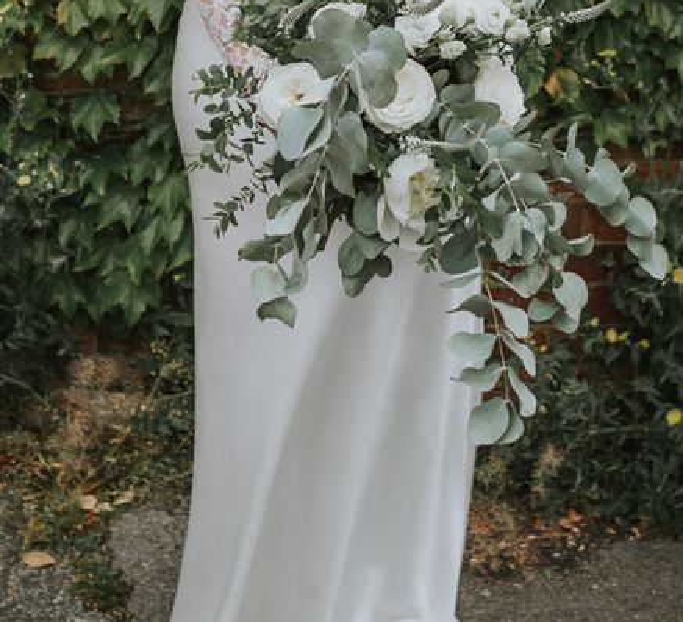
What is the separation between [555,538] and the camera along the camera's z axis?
3383 mm

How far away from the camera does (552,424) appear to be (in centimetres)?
348

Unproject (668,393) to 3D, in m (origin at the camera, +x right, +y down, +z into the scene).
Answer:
(0.94, 0.24, 3.58)

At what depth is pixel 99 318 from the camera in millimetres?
3735

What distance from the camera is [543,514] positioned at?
347 cm

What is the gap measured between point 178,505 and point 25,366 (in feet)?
2.04

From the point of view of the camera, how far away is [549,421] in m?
3.50

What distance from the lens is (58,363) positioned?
3745 mm

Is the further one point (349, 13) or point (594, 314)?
point (594, 314)

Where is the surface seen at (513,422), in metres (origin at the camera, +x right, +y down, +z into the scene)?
(0.24, 0.15, 1.72)

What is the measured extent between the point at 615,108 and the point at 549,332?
0.70 meters

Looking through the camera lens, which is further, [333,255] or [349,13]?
[333,255]

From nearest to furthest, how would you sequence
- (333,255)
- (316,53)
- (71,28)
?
1. (316,53)
2. (333,255)
3. (71,28)

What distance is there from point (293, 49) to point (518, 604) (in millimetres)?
1858

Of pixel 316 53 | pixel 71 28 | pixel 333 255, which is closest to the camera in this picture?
pixel 316 53

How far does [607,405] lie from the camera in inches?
145

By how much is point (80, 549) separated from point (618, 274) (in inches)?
67.5

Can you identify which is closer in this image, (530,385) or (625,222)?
(625,222)

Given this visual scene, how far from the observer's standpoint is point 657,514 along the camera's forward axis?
3.40 meters

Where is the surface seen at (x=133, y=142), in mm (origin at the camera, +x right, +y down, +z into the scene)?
(-613, -495, 3633)

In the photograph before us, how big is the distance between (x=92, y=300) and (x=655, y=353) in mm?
1667

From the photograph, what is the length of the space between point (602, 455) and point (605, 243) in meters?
0.63

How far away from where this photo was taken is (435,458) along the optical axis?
8.40 ft
